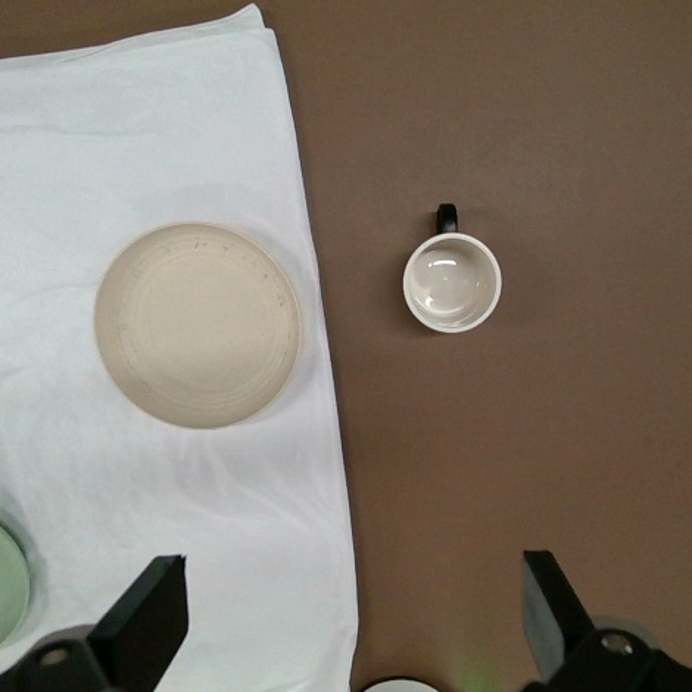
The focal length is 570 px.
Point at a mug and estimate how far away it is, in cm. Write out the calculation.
Position in the image: (452, 280)
Opposite edges: (415, 251), (498, 299)
Span in pixels = √((498 - 415)² + (299 - 251)²) = 96 px
True span ≈ 10.3 cm
Depth = focal length × true span / span in pixels = 570 × 10.3 / 96 = 61.2 cm
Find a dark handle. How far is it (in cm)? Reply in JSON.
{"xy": [445, 221], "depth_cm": 58.3}
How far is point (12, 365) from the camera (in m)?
0.643
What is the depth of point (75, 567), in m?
0.683
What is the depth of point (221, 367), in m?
0.638
